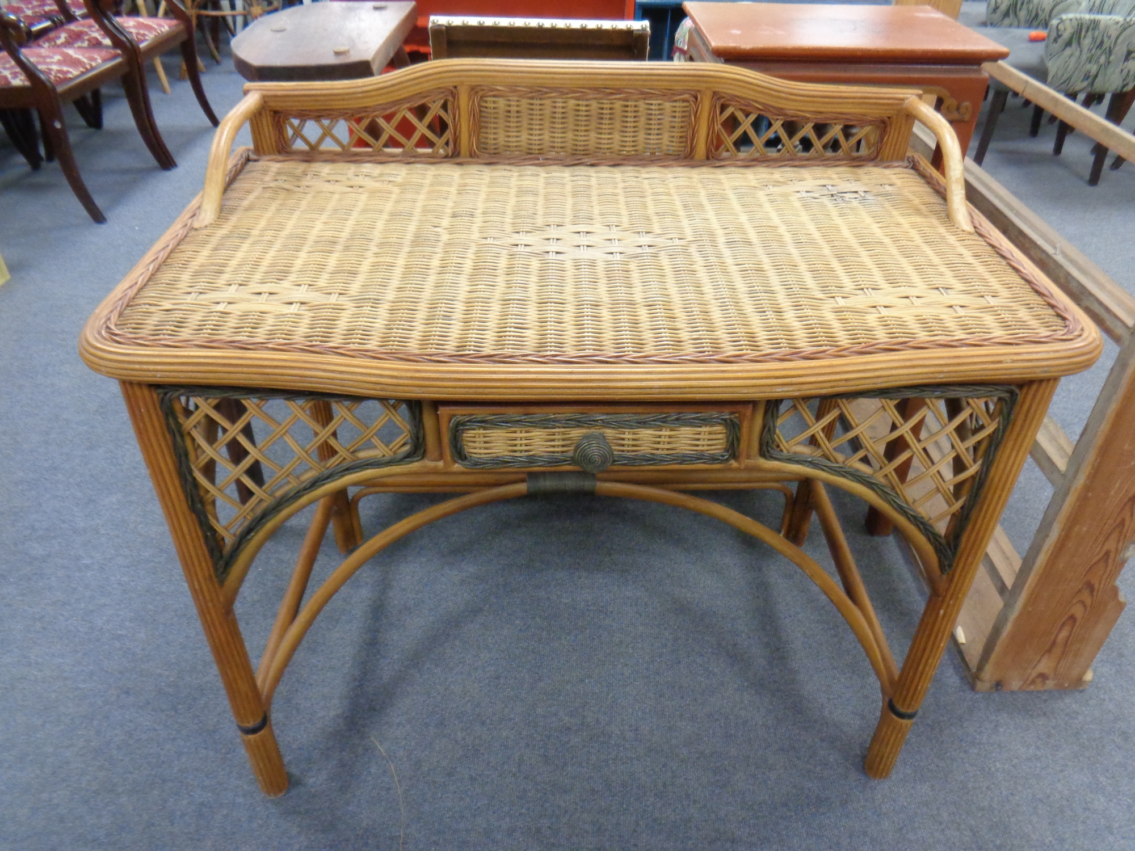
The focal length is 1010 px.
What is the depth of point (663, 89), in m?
1.438
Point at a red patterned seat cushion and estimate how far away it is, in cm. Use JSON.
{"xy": [100, 37], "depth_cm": 338.5}
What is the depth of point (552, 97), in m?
1.438
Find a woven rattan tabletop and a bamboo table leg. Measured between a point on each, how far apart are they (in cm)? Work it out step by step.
Woven rattan tabletop: at (587, 286), depth ≈ 114.0 cm
Bamboo table leg: at (206, 592), depth ≈ 120.9 cm
Gap across the image ≈ 57.6 cm
Depth gap = 120.9 - 114.0 = 6.9 cm
Distance = √(gap across the image² + depth gap²) = √(57.6² + 6.9²) = 58.0 cm
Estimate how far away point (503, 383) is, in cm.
100.8
